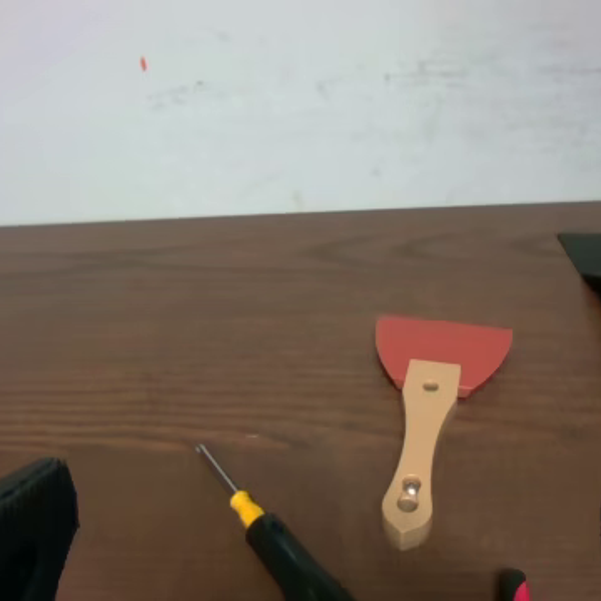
> Would lifting the orange-bladed scraper straight up in the picture leave it on the right side of the image?
yes
> A puck slides from the orange-bladed scraper horizontally toward the right border of the image. Will it go over the image's central vertical line?
no
